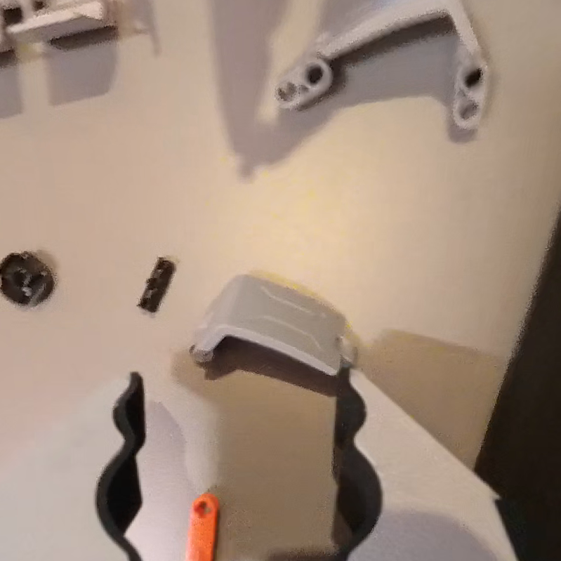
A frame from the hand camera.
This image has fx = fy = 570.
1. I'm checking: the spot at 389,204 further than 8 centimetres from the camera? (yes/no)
Yes.
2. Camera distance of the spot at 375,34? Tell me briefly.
Looking through the camera, the spot at 375,34 is about 17.9 centimetres away.
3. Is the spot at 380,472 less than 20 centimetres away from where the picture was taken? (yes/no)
Yes.
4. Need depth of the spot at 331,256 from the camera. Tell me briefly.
In camera coordinates, the spot at 331,256 has a depth of 17.3 centimetres.
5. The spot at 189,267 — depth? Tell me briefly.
The range from the camera to the spot at 189,267 is 17.4 centimetres.
